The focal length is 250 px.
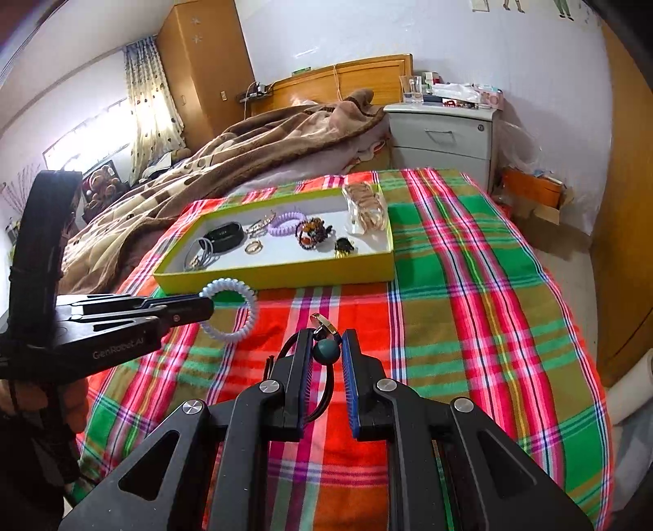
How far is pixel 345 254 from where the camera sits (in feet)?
0.821

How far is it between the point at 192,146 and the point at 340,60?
167.1cm

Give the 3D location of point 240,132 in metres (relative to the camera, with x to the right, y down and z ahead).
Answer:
(-0.508, -0.851, 1.281)

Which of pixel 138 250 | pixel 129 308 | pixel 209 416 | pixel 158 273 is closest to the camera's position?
pixel 209 416

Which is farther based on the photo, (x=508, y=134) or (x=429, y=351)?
(x=508, y=134)

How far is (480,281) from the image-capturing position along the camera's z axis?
0.196 metres

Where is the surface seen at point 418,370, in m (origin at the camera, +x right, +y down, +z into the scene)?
(0.064, 0.065, 0.155)

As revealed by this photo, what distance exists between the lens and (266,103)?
164.5 cm

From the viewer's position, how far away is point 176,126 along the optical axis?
190.3 cm

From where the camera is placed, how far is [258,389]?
7.5cm

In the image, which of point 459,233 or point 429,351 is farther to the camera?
point 459,233

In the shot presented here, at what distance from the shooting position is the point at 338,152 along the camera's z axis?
728 millimetres

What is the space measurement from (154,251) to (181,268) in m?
0.127

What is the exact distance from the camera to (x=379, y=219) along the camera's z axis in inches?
9.38

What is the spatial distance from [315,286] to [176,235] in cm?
30.8

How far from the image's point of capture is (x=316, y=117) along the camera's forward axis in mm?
998

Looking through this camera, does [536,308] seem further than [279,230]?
No

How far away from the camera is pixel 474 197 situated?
29.6 centimetres

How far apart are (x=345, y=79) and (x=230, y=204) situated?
123.9 centimetres

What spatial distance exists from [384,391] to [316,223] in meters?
0.215

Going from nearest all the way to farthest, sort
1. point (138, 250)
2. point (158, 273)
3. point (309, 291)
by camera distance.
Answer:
point (309, 291), point (158, 273), point (138, 250)

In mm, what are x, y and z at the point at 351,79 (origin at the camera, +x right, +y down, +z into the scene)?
(152, -1098, 1098)

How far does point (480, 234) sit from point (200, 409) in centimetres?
28.7
